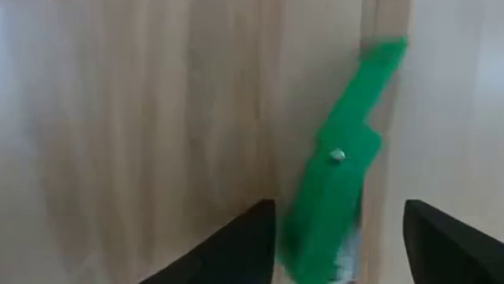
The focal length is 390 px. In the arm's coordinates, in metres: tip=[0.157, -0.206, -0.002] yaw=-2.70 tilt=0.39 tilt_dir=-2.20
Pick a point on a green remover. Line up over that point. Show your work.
Green remover: at (334, 172)
Where the gripper would land: (343, 215)
Error right in the image ≈ -0.003 m
Error up in the image ≈ 0.012 m
Image right, in the arm's axes = (cos(yaw), sin(yaw)) = (cos(-2.70), sin(-2.70)) = (-0.904, -0.427)
Image up, in the arm's axes = (-sin(yaw), cos(yaw)) = (0.427, -0.904)
Move = error right × image right + error up × image up = -0.003 × (-0.904, -0.427) + 0.012 × (0.427, -0.904) = (0.008, -0.010) m
New position = tip + move = (0.157, -0.206) + (0.008, -0.010) = (0.165, -0.216) m
Distance to move = √(0.008² + (-0.010)²) = 0.013 m
Lined up before moving (within 0.02 m)? 0.013 < 0.02, so yes
